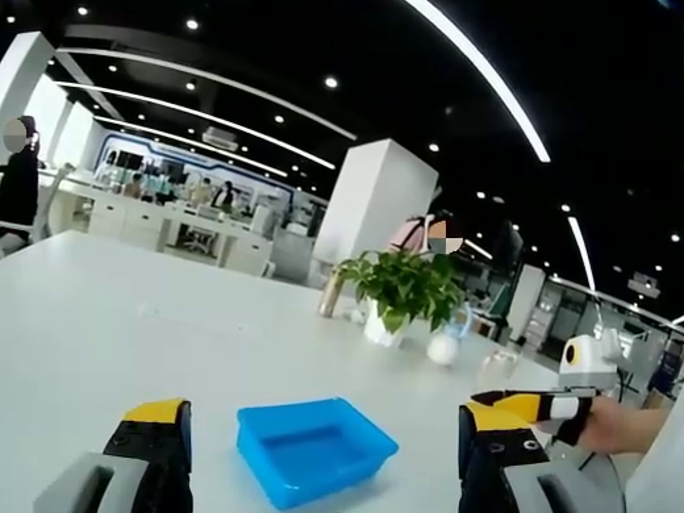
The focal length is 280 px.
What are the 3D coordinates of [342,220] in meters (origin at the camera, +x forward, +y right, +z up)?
(3.446, 0.011, 0.450)

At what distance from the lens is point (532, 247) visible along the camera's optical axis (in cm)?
479.0

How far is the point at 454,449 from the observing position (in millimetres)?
366

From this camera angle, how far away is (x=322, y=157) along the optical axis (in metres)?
4.90

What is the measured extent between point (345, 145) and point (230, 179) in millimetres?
2389

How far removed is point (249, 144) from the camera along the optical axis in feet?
16.09

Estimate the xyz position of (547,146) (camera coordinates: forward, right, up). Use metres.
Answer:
(1.977, 1.991, 1.084)

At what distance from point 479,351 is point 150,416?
53.53 inches

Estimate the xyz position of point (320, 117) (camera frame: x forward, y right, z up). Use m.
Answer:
(3.421, -0.274, 1.887)

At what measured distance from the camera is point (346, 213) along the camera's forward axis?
11.237 feet

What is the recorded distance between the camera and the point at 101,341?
0.997ft

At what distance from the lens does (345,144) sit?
417.3cm

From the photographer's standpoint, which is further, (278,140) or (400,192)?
(278,140)

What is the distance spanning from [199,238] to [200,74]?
106.08 inches

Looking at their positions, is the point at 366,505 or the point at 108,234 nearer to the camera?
the point at 366,505

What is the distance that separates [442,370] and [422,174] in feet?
10.10

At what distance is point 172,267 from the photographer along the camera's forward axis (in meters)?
0.83

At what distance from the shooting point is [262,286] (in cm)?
104.5

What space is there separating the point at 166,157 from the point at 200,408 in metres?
5.87

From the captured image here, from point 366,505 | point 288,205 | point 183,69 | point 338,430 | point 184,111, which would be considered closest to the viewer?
point 366,505

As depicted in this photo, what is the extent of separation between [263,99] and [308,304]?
137.95 inches

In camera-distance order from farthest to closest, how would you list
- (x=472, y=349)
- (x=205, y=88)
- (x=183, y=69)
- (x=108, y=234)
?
(x=205, y=88)
(x=183, y=69)
(x=108, y=234)
(x=472, y=349)

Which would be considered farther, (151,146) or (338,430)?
(151,146)
